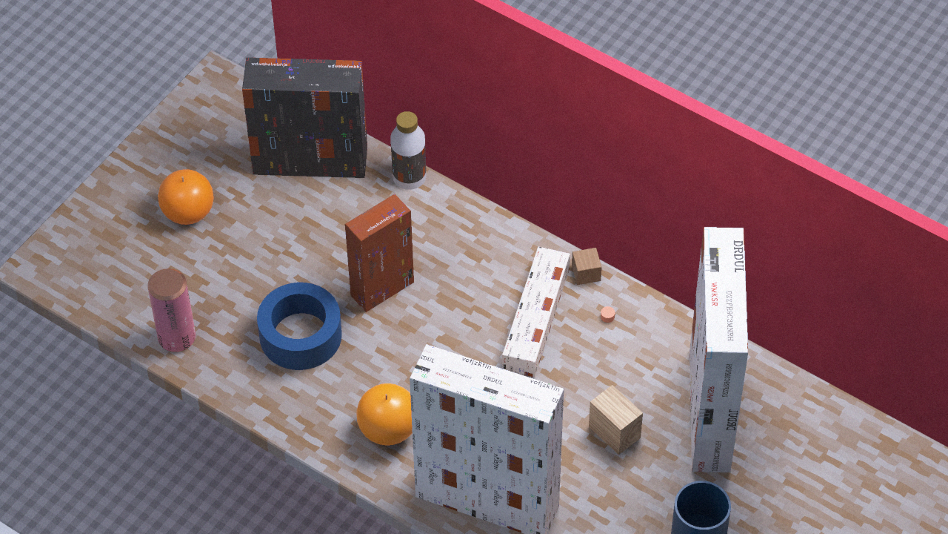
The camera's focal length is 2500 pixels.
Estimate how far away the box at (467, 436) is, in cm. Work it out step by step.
Actual size ≈ 20.1 cm
Edges: (412, 418), (560, 466)
Apparent size = √((560 - 412)² + (466 - 418)²) = 156 px
Depth = focal length · actual size / apparent size = 2500 · 20.1 / 156 = 322.1 cm
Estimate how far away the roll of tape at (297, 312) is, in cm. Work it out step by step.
Actual size ≈ 12.6 cm
Edges: (295, 282), (303, 369)
Apparent size = √((303 - 295)² + (369 - 282)²) = 87 px
Depth = focal length · actual size / apparent size = 2500 · 12.6 / 87 = 362.1 cm
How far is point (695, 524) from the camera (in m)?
3.319
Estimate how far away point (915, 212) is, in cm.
337.3
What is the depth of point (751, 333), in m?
3.788
